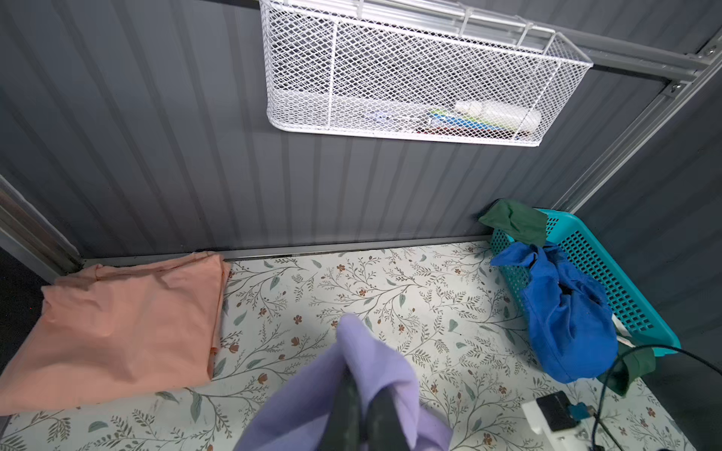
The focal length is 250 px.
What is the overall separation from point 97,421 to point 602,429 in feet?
2.747

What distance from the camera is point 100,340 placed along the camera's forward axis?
0.408 m

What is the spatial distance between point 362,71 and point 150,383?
50.8cm

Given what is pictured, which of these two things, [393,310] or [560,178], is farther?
[560,178]

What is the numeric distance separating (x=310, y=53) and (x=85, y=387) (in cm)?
51.5

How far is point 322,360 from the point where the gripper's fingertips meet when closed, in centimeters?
1.5

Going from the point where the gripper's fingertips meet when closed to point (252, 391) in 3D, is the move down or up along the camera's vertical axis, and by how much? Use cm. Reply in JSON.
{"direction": "down", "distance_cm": 20.3}

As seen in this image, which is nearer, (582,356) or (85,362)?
(85,362)

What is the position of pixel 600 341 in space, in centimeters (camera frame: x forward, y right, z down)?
(43.5, 41.2, 18.6)

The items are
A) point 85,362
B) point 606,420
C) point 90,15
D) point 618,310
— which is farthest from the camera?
point 618,310

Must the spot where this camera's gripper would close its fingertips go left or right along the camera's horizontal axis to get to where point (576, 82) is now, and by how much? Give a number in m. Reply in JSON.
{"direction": "right", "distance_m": 0.279}

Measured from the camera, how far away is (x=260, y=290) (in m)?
0.527

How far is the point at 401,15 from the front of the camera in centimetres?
32.3

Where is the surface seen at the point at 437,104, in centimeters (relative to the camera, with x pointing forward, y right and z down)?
(36.1, 10.8, -16.2)

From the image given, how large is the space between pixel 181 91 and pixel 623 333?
941 mm

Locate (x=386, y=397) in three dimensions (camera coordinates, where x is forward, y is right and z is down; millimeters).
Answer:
(73, 7, 46)

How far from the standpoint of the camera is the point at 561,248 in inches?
27.66

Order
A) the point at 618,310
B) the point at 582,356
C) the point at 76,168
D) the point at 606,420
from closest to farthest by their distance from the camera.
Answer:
the point at 76,168 → the point at 582,356 → the point at 606,420 → the point at 618,310

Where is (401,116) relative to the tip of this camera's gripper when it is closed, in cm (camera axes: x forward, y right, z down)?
(24.9, 5.6, -19.0)

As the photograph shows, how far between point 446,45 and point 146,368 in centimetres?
59.2

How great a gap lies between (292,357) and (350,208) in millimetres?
305

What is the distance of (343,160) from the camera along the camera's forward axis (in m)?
0.488

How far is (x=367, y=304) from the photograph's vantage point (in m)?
0.547

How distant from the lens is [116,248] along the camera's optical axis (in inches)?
20.83

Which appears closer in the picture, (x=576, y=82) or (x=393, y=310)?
(x=576, y=82)

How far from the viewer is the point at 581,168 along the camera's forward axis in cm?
64.4

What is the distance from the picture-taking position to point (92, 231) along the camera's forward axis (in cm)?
48.6
